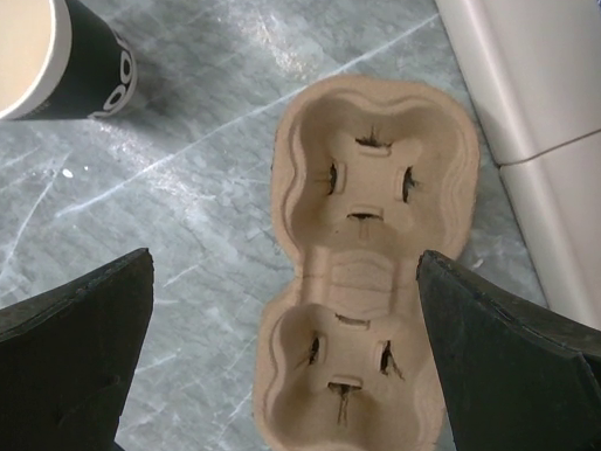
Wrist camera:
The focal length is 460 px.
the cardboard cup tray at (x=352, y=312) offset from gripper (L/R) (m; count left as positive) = -0.03
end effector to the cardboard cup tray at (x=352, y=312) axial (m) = 0.03
